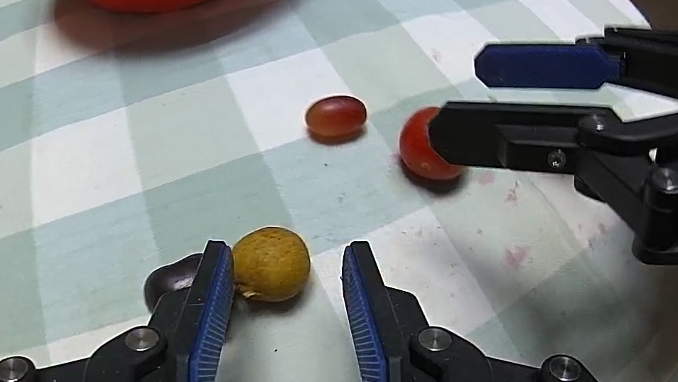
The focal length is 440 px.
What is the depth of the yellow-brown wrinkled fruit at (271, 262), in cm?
14.9
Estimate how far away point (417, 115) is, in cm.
17.6
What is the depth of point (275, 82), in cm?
22.0
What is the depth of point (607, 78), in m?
0.13
